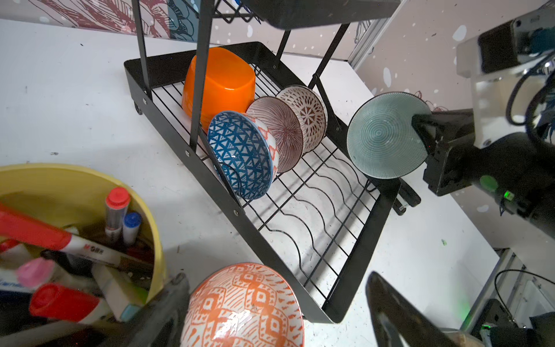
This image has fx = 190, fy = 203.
Which sits further from the lens, the dish rack at x=185, y=153 or the orange-patterned bowl at x=243, y=310? The dish rack
Which is farther from the spot the photo was taken from, the surface at x=240, y=179 or the round yellow plastic cup at x=75, y=174? The surface at x=240, y=179
camera-to-surface at x=351, y=50 minus camera-to-table at x=75, y=104? No need to be exact. Don't use digits. Four hundred sixty-four millimetres
Of the pale teal bowl at x=382, y=135 and the red cap at x=47, y=232, which is a longer way from the camera? The pale teal bowl
Can you tell me whether the surface at x=506, y=197 or the surface at x=371, y=332 is closer to the camera? The surface at x=506, y=197
Quick sanity check: the surface at x=449, y=157 more than 300 millimetres out from the camera? No
